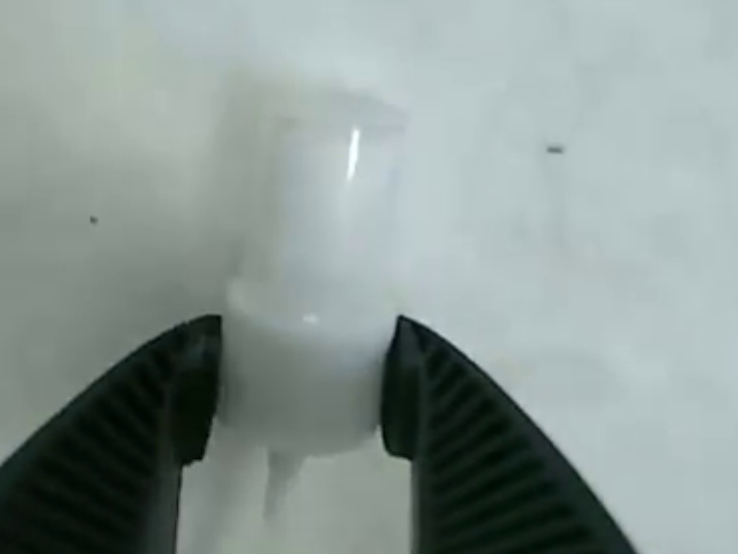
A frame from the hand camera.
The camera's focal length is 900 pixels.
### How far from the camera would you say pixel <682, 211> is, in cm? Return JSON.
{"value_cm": 13.4}

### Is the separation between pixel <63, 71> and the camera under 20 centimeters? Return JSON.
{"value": true}

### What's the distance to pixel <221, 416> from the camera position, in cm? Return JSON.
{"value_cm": 13.6}

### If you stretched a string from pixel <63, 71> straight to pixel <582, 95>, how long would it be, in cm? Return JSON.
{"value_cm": 7.4}

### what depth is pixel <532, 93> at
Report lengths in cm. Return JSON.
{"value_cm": 12.8}

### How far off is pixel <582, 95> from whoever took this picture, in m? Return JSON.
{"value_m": 0.127}

